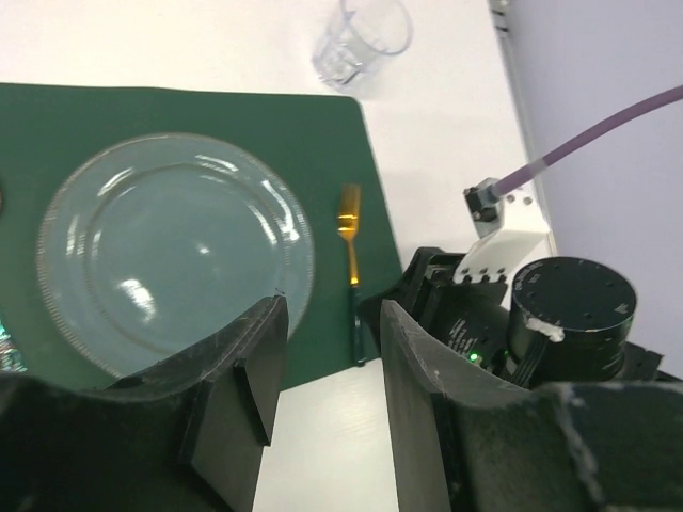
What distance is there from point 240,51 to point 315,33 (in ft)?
0.33

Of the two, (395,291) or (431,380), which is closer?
(431,380)

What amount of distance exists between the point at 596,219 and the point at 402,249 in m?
0.35

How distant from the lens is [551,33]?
659 millimetres

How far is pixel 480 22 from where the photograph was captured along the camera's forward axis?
641 millimetres

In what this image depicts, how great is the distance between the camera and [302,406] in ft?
1.30

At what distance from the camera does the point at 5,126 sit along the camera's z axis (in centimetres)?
32.1

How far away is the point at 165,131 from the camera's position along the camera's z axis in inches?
14.91

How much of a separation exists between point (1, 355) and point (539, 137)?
29.45 inches

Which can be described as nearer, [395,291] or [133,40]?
[395,291]

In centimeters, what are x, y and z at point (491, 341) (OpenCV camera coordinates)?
(9.3, 5.2, 26.6)

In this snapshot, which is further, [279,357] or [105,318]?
[105,318]

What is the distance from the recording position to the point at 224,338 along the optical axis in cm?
10.1

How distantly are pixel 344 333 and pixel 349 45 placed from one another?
0.29 meters

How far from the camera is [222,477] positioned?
0.07m

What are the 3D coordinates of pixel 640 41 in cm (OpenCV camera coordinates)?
(39.8, -29.6, 55.7)

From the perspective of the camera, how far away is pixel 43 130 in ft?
1.09

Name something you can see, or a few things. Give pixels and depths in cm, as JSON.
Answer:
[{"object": "plate", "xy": [176, 252], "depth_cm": 36.0}]
